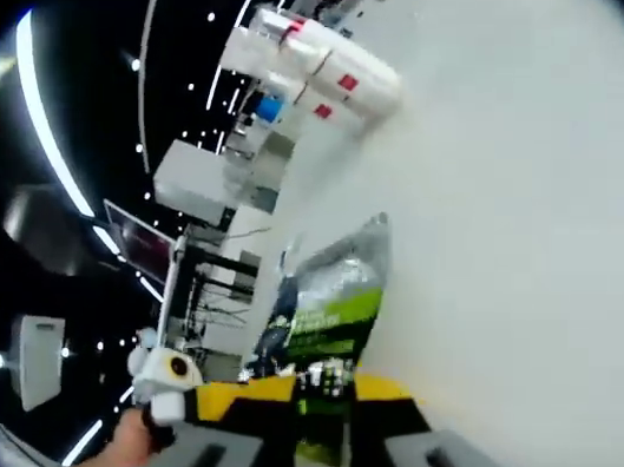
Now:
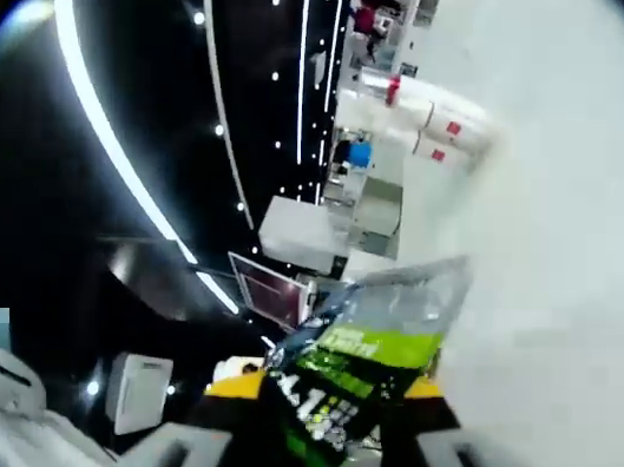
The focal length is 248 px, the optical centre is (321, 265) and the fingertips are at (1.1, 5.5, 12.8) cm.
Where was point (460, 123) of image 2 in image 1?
[358, 77]
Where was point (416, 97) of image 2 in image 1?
[316, 43]
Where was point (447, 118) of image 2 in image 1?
[343, 70]
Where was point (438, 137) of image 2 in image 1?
[328, 90]
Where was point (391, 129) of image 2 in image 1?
[275, 74]
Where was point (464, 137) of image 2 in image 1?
[359, 94]
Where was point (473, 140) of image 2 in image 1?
[370, 100]
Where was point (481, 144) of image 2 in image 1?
[380, 105]
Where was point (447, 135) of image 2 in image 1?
[339, 89]
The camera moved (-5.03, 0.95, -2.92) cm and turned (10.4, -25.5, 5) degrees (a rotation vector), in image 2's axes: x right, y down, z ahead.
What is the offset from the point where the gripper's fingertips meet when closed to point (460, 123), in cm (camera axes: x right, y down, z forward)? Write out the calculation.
In image 1: (358, 77)
Lens distortion: too large to triangulate
Estimated depth: about 19.8 cm
Right of the camera: about 14.7 cm
Down from the camera: about -15.0 cm
Offset = (right, down, depth) - fingertips = (14.7, -15.0, 19.8) - (1.1, 5.5, 12.8) = (13.6, -20.5, 7.0) cm
Between the fingers? no
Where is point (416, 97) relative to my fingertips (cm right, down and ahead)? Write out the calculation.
In image 1: (316, 43)
Lens distortion: too large to triangulate
Estimated depth: about 20.6 cm
Right of the camera: about 10.3 cm
Down from the camera: about -18.1 cm
Offset = (right, down, depth) - fingertips = (10.3, -18.1, 20.6) - (1.1, 5.5, 12.8) = (9.2, -23.6, 7.8) cm
Between the fingers? no
